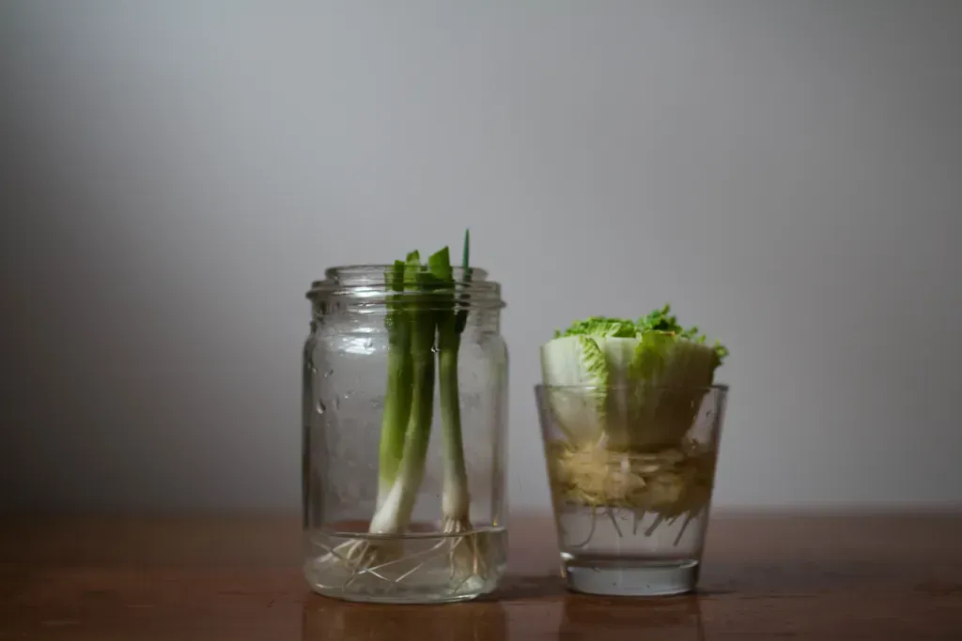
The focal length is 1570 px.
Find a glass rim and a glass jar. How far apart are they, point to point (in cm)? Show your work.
Glass rim: pixel (635, 387), depth ≈ 62.0 cm
Glass jar: pixel (403, 455), depth ≈ 62.4 cm
Gap in the image plane ≈ 9.6 cm
Depth gap = 62.4 - 62.0 = 0.4 cm
Straight-line distance = √(gap in the image plane² + depth gap²) = √(9.6² + 0.4²) = 9.6 cm
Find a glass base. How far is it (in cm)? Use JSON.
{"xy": [630, 576], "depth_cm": 63.0}
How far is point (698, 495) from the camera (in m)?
0.629
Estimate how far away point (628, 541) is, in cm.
62.4
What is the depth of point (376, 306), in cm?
63.5
